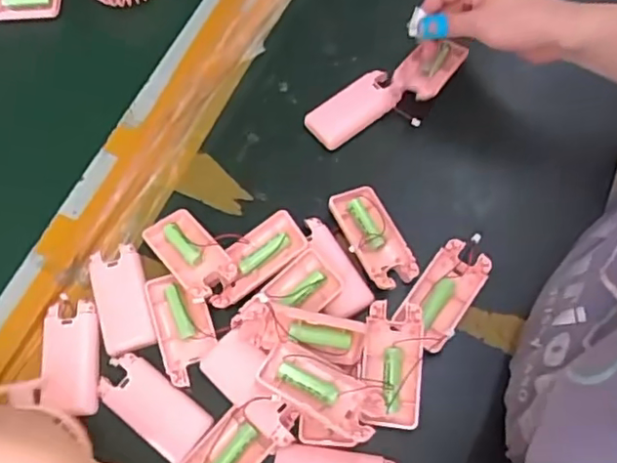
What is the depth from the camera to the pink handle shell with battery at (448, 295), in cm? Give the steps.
Edge pixels: (489, 256), (425, 350)
Real size across the view ≈ 9.4 cm
Size in pixels = √((489 − 425)² + (350 − 256)²) = 114 px
Focal length ≈ 590 px
Depth = focal length × real size / size in pixels = 590 × 9.4 / 114 = 48.6 cm
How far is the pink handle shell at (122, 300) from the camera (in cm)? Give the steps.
Edge pixels: (119, 246), (141, 348)
Real size across the view ≈ 8.9 cm
Size in pixels = √((141 − 119)² + (348 − 246)²) = 104 px
Depth = focal length × real size / size in pixels = 590 × 8.9 / 104 = 50.5 cm
